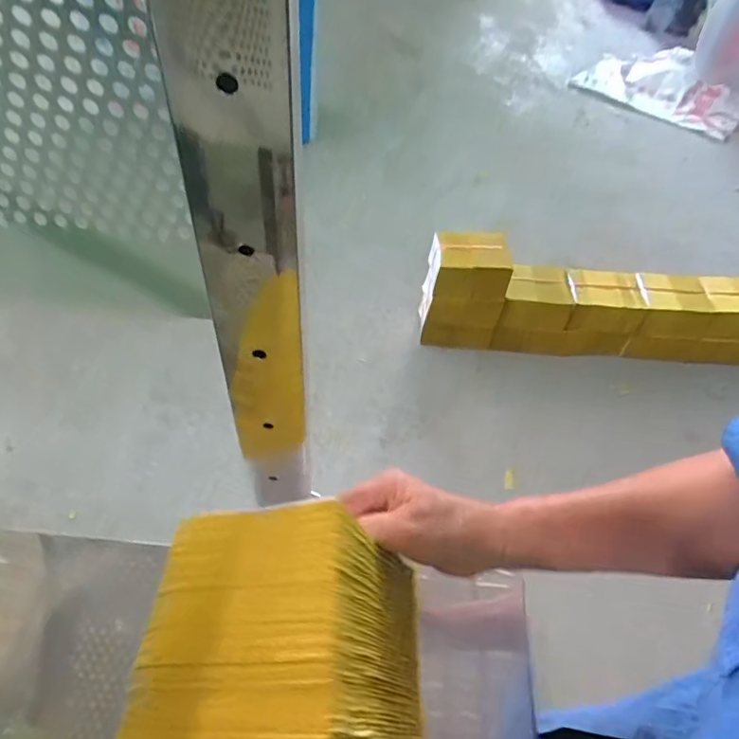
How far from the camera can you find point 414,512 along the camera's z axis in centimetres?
35.8

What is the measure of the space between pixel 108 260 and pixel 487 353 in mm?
1374

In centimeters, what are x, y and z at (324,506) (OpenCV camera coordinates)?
(-2.7, 8.2, 31.5)

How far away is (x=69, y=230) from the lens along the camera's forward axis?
0.507 metres

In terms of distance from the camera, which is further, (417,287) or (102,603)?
(417,287)

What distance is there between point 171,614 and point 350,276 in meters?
1.493

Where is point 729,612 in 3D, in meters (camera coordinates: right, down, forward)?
(0.179, 0.121, 0.262)

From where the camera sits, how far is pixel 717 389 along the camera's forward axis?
5.648 ft

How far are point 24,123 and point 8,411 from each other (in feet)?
3.732

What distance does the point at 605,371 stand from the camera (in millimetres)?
1762

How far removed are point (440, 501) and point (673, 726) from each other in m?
0.354

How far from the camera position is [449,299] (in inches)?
59.99

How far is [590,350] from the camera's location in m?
1.754

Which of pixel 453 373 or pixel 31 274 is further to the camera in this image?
pixel 453 373

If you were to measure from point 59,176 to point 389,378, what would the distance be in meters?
1.193

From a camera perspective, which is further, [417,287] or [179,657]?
[417,287]

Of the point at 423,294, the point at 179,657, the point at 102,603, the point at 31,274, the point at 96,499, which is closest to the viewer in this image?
the point at 179,657

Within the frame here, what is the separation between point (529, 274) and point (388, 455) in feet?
2.213

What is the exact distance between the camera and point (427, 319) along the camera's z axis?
1.595 m

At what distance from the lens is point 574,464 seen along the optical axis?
5.243 ft

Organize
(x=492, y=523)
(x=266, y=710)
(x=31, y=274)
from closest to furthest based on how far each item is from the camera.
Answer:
(x=266, y=710) < (x=492, y=523) < (x=31, y=274)

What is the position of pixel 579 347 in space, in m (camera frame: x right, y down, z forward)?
(0.689, -0.073, 1.736)

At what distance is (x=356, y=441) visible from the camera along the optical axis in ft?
4.638
